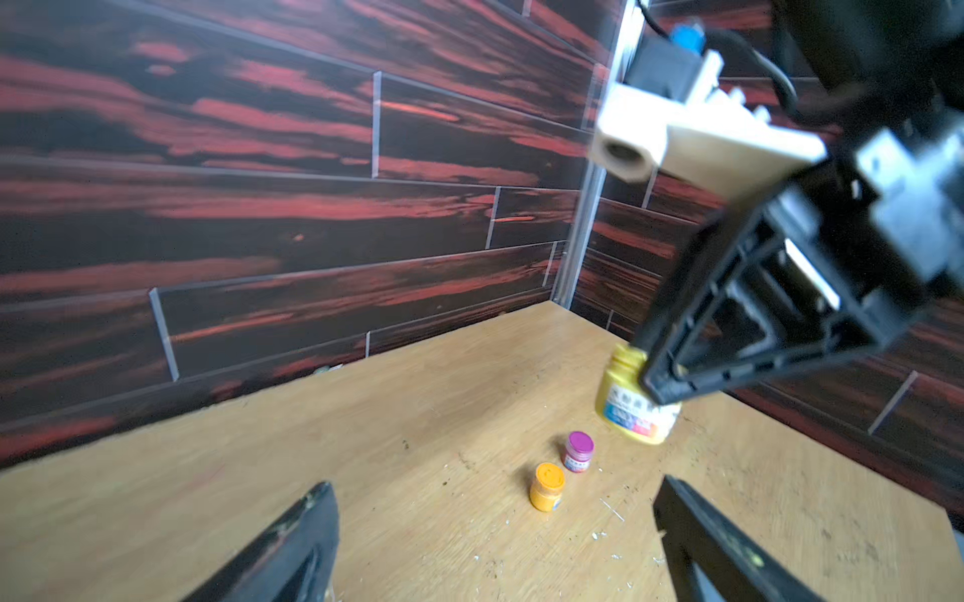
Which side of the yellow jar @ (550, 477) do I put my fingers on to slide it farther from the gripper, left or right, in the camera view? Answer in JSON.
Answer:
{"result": "left"}
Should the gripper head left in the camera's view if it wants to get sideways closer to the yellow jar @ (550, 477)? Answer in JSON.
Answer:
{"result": "no"}
